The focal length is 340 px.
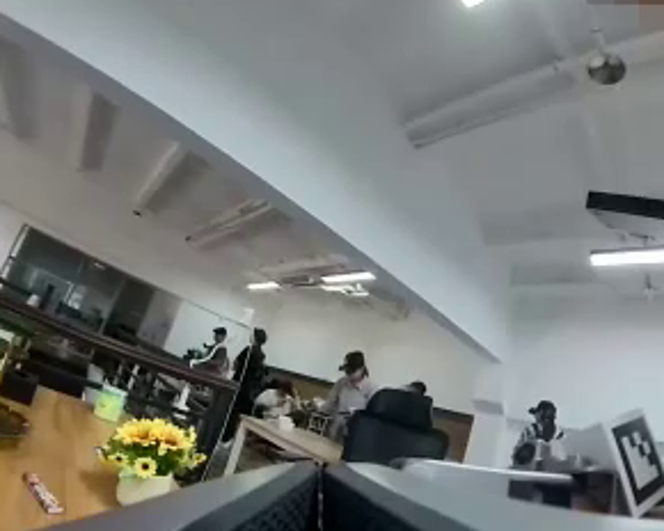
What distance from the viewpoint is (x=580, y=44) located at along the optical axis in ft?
6.138

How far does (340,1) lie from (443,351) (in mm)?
4227

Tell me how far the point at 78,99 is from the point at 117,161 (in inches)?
48.62

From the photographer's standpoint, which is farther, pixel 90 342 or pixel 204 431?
pixel 204 431

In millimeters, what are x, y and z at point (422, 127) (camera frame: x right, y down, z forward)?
(788, -1211, 2915)

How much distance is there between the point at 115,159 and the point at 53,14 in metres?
3.789

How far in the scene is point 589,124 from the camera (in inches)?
89.61

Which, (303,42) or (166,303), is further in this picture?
(166,303)

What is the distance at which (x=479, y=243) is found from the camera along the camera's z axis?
377.9 cm

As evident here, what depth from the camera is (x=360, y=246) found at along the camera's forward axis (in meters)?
2.513

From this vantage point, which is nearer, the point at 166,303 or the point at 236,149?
the point at 236,149

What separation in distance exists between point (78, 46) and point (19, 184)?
15.445 feet

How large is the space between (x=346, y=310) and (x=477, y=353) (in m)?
2.499

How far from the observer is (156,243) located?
18.942 ft

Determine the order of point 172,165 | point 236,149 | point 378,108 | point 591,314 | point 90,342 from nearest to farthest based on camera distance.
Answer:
point 90,342
point 236,149
point 378,108
point 591,314
point 172,165

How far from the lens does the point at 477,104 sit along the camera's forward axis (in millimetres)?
2536

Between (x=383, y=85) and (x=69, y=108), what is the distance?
396.2 centimetres

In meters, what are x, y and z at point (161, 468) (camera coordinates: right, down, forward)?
(-0.315, 0.374, 0.534)

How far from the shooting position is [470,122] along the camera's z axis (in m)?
2.652

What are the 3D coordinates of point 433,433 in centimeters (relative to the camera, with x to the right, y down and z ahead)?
(46.8, 75.1, 142.8)

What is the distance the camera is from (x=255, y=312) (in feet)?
19.737

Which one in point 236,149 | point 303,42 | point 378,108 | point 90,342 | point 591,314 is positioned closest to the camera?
point 90,342

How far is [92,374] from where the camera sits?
15.828ft
